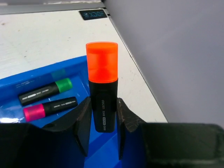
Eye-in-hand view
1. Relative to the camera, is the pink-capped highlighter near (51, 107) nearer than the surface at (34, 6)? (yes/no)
Yes
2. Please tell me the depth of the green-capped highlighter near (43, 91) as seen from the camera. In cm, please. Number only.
27.3
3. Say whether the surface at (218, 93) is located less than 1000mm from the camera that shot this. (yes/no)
Yes
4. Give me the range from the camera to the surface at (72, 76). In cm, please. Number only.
33.3
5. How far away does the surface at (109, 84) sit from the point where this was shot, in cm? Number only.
12.7
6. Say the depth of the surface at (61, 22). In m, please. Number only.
0.371
